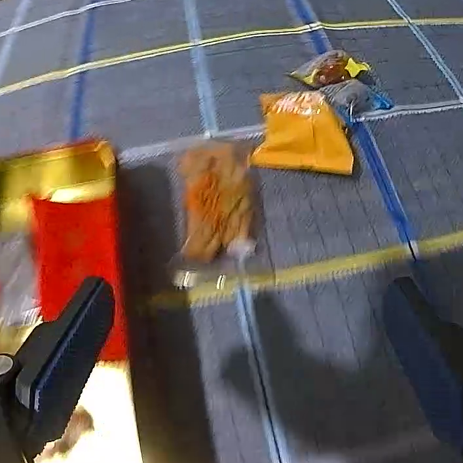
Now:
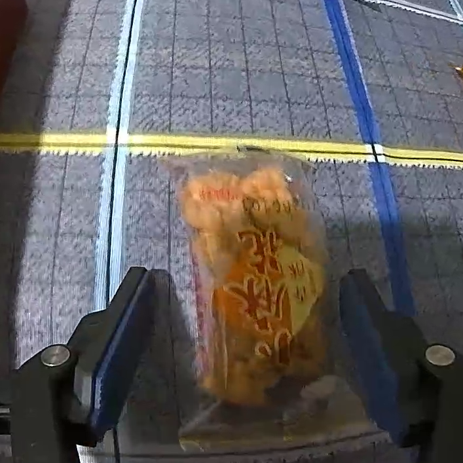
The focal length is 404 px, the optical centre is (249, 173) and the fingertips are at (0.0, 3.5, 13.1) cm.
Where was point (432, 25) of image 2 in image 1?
[440, 120]
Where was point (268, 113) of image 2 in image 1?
[334, 241]
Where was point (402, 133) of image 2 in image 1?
[429, 229]
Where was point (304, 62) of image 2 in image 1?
[351, 193]
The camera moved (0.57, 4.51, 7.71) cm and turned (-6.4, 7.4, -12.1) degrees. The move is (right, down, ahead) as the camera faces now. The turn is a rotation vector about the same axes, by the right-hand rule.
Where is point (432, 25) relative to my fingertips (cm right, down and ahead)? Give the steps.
In image 1: (440, 120)
Lens distortion: too large to triangulate
Depth ≈ 21.7 cm
Right of the camera ≈ 11.2 cm
Down from the camera ≈ -9.0 cm
Offset = (right, down, depth) − fingertips = (11.2, -9.0, 21.7) − (0.0, 3.5, 13.1) = (11.2, -12.5, 8.6) cm
Would the fingertips close on that exact spot? no
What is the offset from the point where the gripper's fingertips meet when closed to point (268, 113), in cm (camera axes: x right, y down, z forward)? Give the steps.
In image 1: (334, 241)
Lens distortion: small
Without the rotation = (334, 241) rotated by (6.4, -7.4, 12.1) degrees = (269, 205)
Disparity in y = 205 − 113 = 92 px
Pixels from centre = 205 − 173 = 32 px
Depth = (focal length × move down − pixels from centre × move ahead) / disparity = (404 × 4.51 − 32 × 7.71) / 92 = (1822.04 − 246.72) / 92 = 1575.32 / 92 = 17.1 cm
Right of the camera = (x − centre x) × depth / focal length = (268 − 249) × 17.1 / 404 = 0.8 cm
Down from the camera = (y − centre y) × depth / focal length = (113 − 173) × 17.1 / 404 = -2.5 cm
Offset = (right, down, depth) − fingertips = (0.8, -2.5, 17.1) − (0.0, 3.5, 13.1) = (0.8, -6.0, 4.0) cm
Would the fingertips close on that exact spot? no
